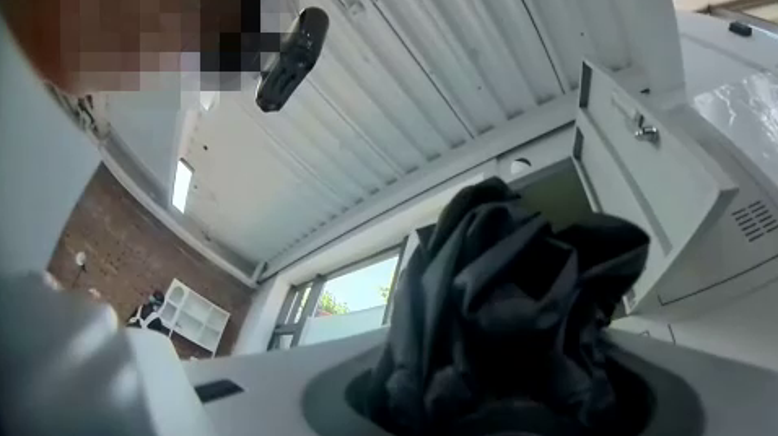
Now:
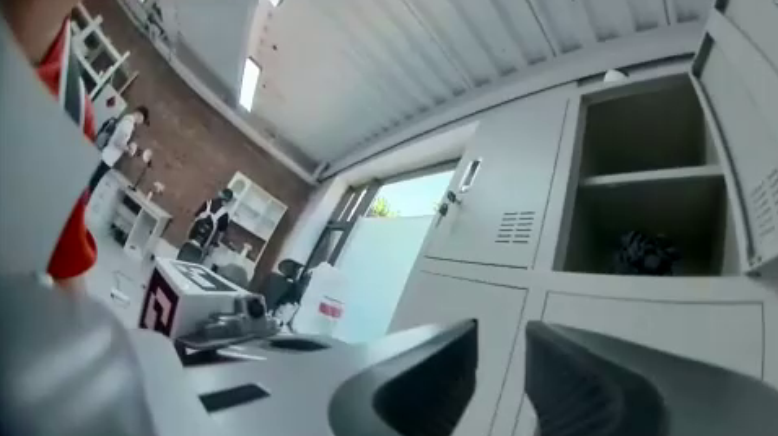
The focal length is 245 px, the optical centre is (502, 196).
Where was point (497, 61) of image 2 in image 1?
[422, 148]
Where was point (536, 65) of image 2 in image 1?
[458, 148]
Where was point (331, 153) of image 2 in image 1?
[268, 253]
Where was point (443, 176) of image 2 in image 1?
[386, 264]
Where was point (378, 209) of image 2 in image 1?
[326, 305]
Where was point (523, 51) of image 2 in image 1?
[444, 137]
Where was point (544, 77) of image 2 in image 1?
[467, 158]
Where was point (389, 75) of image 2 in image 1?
[321, 171]
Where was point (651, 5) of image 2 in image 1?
[546, 80]
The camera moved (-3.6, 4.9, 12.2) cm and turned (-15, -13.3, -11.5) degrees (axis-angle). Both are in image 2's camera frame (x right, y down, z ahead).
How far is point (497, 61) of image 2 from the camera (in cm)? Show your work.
Same point in image 1: (422, 148)
Lens distortion: too large to triangulate
Estimated depth ≈ 160.8 cm
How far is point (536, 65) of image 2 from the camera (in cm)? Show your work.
Same point in image 1: (458, 148)
Lens distortion: too large to triangulate
Estimated depth ≈ 153.6 cm
